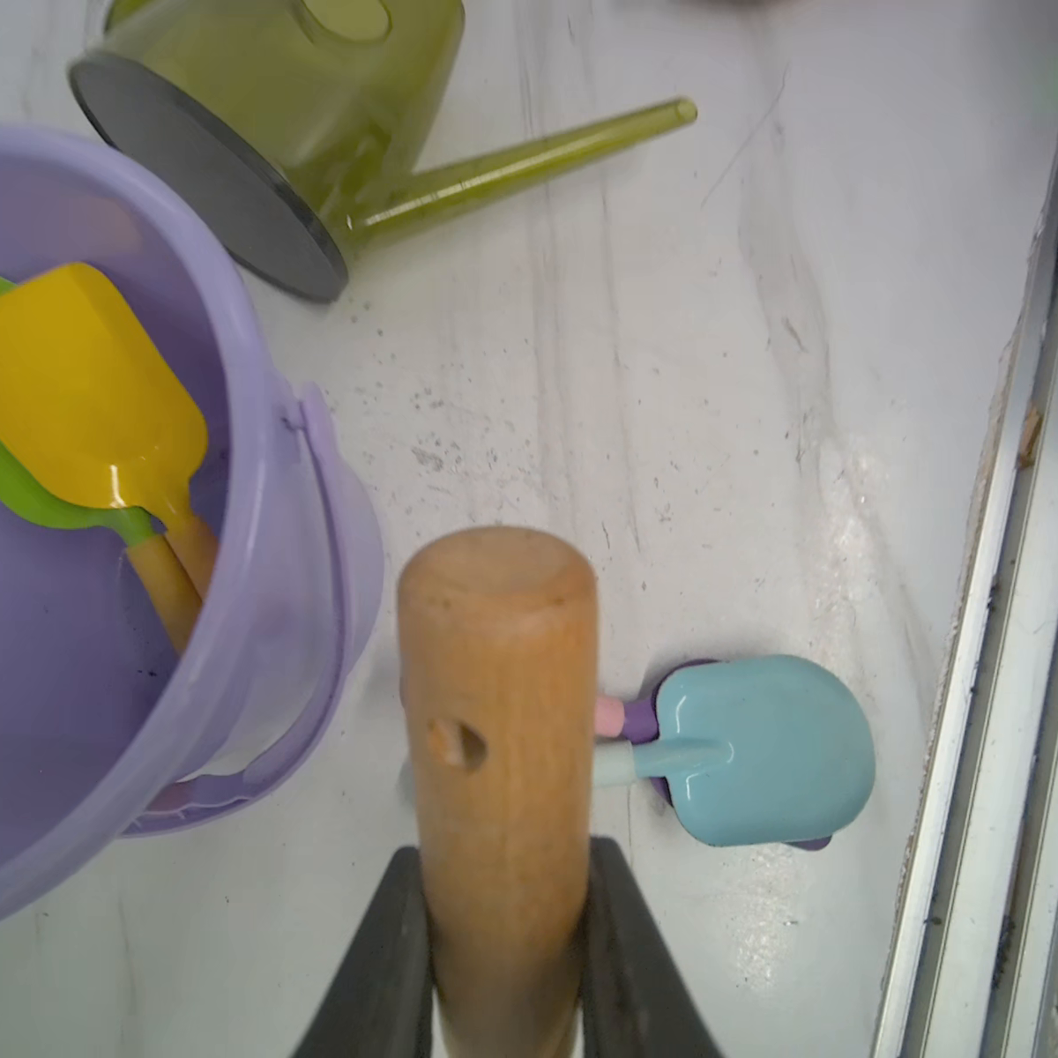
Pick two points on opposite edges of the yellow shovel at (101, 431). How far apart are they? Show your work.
Physical span ≈ 5.9 cm
Opposite edges: (45, 486), (168, 366)
Apparent span = √((168 - 45)² + (486 - 366)²) = 172 px
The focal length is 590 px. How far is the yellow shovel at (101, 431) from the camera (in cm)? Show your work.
Depth = focal length × physical span / apparent span = 590 × 5.9 / 172 = 20.2 cm
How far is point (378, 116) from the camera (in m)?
0.267
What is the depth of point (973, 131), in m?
0.312
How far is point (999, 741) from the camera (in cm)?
27.0
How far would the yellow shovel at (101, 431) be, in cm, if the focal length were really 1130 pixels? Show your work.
Depth = focal length × physical span / apparent span = 1130 × 5.9 / 172 = 38.8 cm
